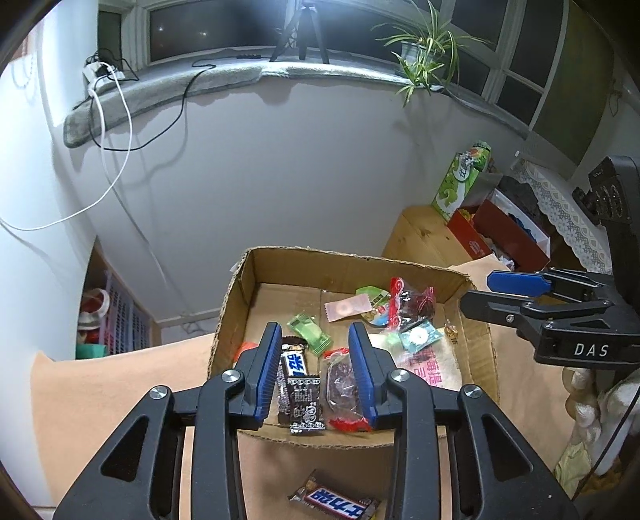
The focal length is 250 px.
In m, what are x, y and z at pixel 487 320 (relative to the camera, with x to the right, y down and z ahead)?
(0.104, 0.033, 0.120)

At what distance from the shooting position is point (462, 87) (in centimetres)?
118.6

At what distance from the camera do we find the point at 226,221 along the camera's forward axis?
60.3 centimetres

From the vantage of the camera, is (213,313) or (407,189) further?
(213,313)

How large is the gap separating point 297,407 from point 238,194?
1.665 ft

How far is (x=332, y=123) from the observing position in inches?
19.13

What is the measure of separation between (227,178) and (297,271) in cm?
37.1

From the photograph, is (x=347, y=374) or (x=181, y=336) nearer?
(x=347, y=374)

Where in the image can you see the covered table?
(100, 392)

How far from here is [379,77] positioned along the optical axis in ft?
1.36

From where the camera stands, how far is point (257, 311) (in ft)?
0.84

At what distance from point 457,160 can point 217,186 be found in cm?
75.1

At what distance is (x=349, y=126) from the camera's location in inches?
19.88

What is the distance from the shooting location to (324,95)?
424 mm

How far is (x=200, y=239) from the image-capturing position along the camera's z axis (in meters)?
0.61

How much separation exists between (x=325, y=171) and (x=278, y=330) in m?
0.56

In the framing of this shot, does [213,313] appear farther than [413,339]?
Yes

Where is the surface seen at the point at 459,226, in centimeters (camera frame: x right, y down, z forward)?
(49.6, -13.4, 73.6)
